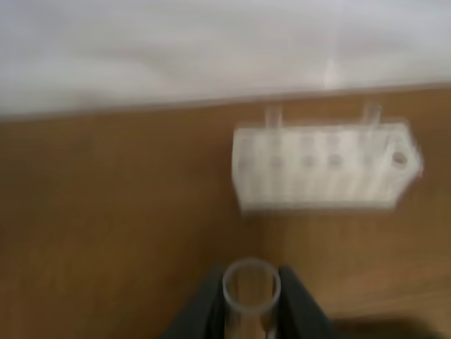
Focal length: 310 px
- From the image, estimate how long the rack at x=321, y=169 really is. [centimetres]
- That's around 18.9 cm.
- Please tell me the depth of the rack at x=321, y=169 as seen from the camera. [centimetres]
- I'd estimate 31.5 cm.
